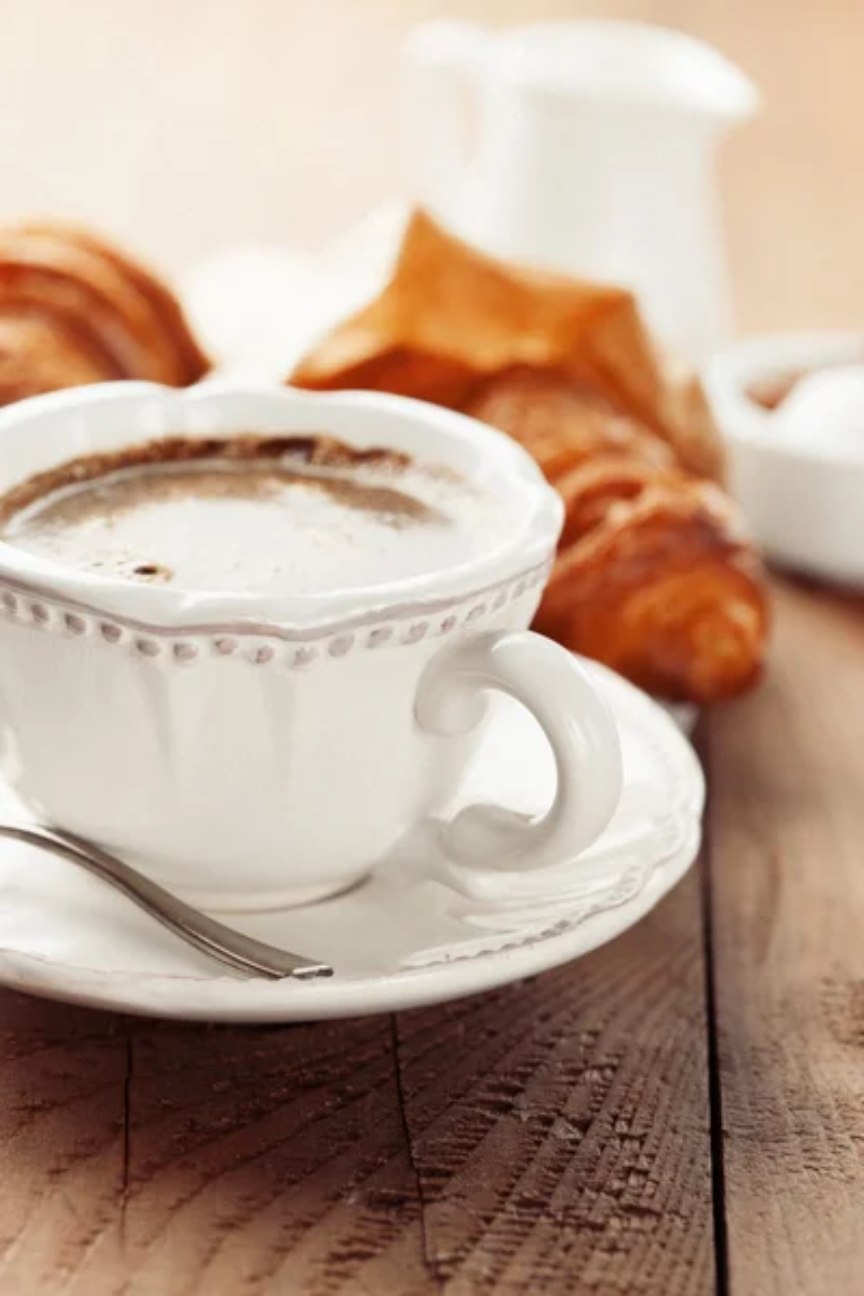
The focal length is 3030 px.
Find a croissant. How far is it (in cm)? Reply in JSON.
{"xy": [633, 547], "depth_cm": 66.8}
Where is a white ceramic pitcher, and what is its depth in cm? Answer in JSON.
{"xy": [584, 156], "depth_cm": 78.3}
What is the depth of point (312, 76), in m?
1.058
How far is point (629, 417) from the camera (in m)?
0.714
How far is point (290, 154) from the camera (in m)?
1.070
